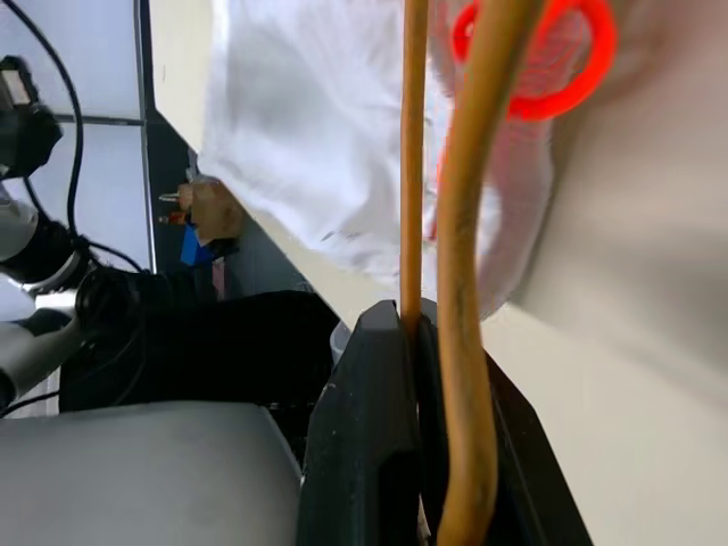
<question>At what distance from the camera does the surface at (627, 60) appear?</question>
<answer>Approx. 11.8 centimetres</answer>
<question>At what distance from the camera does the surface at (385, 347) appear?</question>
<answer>Approx. 7.3 centimetres</answer>
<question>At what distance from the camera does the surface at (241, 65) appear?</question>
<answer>Approx. 29.6 centimetres</answer>
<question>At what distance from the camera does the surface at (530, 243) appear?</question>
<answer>Approx. 15.2 centimetres</answer>
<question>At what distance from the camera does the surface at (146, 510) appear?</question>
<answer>Approx. 26.9 centimetres</answer>
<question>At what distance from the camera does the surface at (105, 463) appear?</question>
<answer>Approx. 29.7 centimetres</answer>
